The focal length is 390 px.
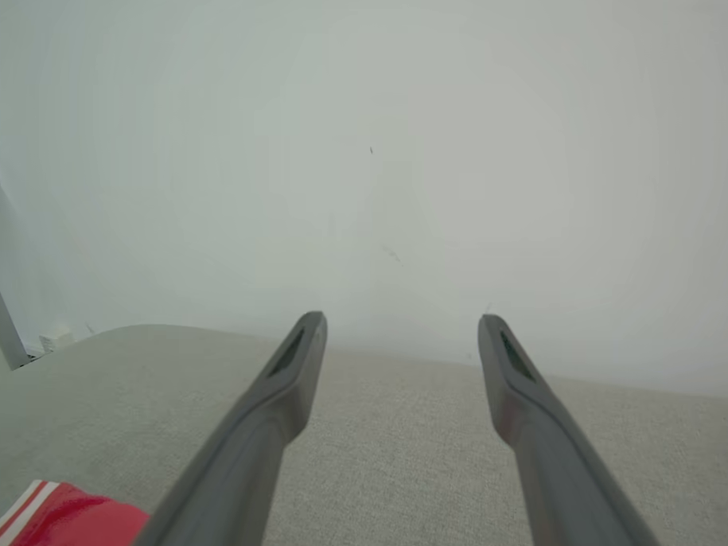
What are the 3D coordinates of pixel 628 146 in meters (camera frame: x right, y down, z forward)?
(0.321, -0.154, 0.438)

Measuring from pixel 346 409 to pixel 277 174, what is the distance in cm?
42.0

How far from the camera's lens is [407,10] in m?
0.483

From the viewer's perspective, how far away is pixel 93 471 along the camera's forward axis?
13.33 inches

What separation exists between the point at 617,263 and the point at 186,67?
72.0 cm

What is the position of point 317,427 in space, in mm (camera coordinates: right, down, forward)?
(-40, 136, 349)

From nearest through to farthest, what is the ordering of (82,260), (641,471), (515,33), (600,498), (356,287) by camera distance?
(600,498) → (641,471) → (515,33) → (356,287) → (82,260)

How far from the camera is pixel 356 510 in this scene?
0.267 meters

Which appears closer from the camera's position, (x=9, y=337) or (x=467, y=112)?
(x=467, y=112)

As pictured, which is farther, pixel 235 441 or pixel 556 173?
pixel 556 173

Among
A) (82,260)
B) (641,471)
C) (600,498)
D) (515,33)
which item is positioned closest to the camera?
(600,498)

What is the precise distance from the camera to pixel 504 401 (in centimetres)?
8.4

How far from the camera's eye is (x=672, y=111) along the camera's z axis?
0.404 metres

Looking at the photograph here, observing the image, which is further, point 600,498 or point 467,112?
point 467,112

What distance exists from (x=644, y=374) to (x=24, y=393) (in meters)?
0.801

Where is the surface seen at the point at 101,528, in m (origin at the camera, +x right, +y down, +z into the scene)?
(-0.164, 0.160, 0.255)

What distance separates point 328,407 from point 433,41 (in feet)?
1.484

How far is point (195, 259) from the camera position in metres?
0.788

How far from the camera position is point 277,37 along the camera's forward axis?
0.570 metres

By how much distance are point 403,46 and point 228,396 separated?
47.1 cm

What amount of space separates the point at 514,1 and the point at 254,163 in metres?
0.444

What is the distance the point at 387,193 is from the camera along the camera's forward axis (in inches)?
23.09

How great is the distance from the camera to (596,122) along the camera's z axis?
442 mm
